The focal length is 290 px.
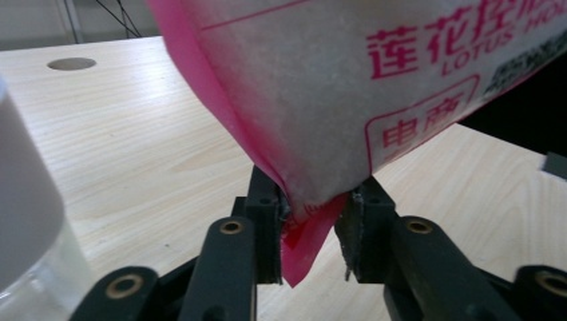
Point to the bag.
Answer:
(348, 100)

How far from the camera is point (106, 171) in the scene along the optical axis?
195 mm

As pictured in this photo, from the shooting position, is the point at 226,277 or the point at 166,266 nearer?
the point at 226,277

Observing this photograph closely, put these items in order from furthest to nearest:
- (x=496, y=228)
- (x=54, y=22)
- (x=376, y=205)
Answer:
(x=54, y=22) → (x=496, y=228) → (x=376, y=205)

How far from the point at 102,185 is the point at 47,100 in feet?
0.50

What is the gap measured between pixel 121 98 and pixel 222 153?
141mm

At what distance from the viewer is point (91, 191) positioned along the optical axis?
178mm

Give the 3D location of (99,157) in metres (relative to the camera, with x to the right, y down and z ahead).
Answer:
(-0.132, -0.002, 0.207)

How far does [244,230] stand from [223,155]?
0.16 m

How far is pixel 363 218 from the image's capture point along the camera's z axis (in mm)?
75

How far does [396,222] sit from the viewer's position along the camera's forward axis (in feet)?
0.23

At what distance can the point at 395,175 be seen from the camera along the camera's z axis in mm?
226

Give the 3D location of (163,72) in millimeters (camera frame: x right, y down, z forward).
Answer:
(-147, -108, 356)

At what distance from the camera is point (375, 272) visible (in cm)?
7.9

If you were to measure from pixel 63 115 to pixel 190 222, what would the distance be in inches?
6.99

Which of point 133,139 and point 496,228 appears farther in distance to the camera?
point 133,139

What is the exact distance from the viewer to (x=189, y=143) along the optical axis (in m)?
0.23

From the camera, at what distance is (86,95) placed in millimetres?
286
